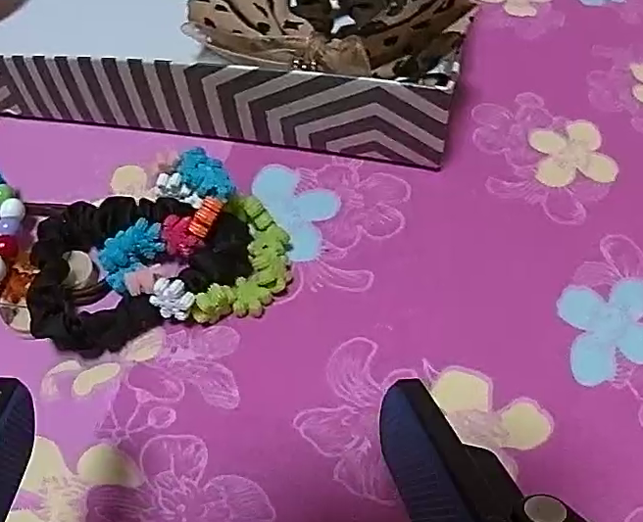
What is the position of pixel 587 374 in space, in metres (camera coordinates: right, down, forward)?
(0.081, 0.034, 0.167)

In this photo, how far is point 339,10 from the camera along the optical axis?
10.80 inches

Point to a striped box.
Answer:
(154, 113)

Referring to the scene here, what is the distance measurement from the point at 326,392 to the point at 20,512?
3.68 inches

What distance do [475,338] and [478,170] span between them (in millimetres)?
69

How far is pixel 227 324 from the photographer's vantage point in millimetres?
180

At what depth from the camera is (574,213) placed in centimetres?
20.3

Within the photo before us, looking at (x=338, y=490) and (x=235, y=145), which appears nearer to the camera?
(x=338, y=490)

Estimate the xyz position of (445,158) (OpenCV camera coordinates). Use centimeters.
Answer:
(4.7, -3.7, 22.0)

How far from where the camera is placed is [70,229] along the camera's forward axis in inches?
7.33

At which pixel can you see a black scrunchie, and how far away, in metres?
(85,294), 0.182 metres

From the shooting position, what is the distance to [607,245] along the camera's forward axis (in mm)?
194

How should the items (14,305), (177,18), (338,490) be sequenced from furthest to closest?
(177,18), (14,305), (338,490)

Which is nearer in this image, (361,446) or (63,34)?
(361,446)

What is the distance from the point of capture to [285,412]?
0.16 metres

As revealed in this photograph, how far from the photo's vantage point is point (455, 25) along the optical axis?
0.19m

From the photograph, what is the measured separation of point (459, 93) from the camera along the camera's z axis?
9.51 inches

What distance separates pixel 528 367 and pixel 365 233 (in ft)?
0.23
